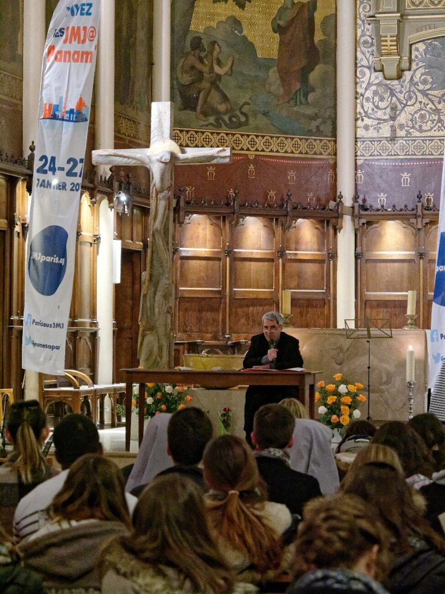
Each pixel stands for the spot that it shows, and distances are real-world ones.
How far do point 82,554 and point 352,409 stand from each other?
13040mm

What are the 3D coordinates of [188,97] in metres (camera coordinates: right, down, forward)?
(-0.62, -3.67, 30.97)

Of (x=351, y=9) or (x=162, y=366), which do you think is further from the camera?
(x=351, y=9)

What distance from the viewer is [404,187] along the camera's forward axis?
102ft

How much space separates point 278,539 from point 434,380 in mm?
8052

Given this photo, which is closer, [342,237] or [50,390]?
[50,390]

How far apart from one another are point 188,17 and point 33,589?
27.5 meters

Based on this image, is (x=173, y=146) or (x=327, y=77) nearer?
(x=173, y=146)

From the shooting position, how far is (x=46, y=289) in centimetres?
1357

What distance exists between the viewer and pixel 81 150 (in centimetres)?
1401

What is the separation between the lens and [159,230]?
1864 cm

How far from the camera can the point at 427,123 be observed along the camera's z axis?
1239 inches

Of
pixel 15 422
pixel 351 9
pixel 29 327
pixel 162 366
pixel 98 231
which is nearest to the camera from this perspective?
pixel 15 422

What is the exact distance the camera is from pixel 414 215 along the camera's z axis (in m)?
30.1

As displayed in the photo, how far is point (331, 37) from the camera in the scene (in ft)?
105

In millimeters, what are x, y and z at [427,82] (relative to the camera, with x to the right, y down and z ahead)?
(3862, -4020, 31590)

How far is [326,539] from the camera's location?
12.5 feet

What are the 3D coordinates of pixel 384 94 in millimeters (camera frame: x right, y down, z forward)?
(3070, -3818, 31759)

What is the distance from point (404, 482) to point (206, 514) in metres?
0.76

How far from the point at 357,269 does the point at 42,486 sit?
80.0 ft

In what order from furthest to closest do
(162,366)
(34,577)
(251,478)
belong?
1. (162,366)
2. (251,478)
3. (34,577)

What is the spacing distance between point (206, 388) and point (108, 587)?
50.1ft

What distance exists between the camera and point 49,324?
1358cm
